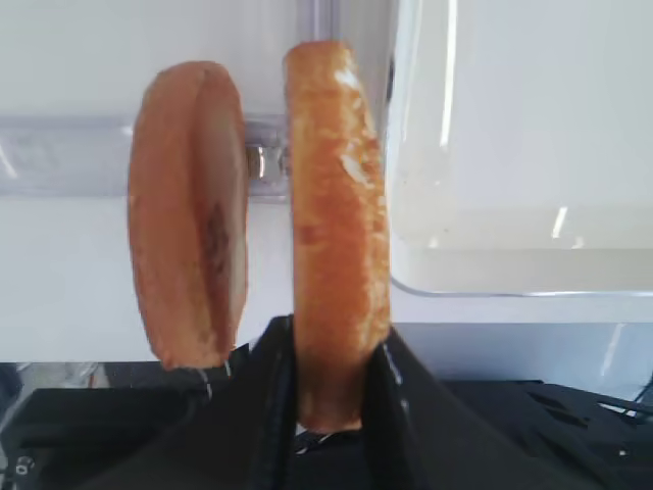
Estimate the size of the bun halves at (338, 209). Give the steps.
Actual span ≈ 7.9 cm
Edges: (332, 40), (348, 429)
Apparent span = √((348 - 332)² + (429 - 40)²) = 389 px
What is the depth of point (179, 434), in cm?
7.1
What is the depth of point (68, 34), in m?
0.185
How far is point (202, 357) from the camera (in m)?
0.138
